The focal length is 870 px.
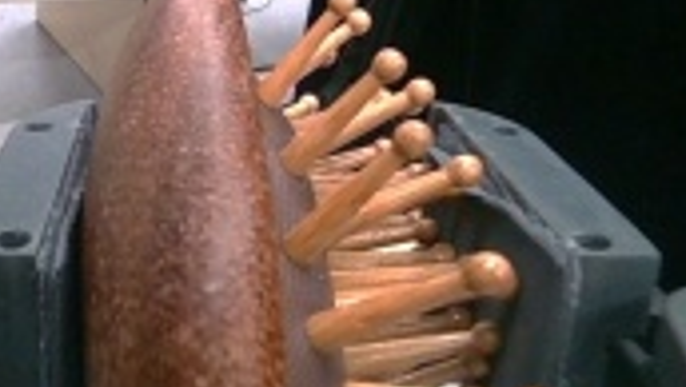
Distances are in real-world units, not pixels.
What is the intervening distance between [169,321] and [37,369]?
17 mm

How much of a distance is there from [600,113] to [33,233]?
1419 millimetres

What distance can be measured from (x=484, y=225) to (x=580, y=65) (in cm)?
139.6

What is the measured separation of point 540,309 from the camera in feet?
0.294

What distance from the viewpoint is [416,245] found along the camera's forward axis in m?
0.108

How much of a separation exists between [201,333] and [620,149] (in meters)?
1.412

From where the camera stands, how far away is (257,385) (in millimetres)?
70

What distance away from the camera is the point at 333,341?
90 millimetres

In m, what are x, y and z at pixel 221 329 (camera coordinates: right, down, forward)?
(-0.010, 0.011, 0.070)

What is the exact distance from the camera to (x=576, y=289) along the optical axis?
86 millimetres

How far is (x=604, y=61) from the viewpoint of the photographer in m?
1.405

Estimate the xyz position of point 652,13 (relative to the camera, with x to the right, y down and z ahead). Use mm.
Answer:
(436, -263, 1337)

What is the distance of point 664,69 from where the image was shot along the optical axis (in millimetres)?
1341

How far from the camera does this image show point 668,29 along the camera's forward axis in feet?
4.349

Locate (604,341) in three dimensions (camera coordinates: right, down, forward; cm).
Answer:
(2.4, 1.3, 8.8)

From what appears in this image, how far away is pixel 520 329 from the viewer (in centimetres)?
9.3
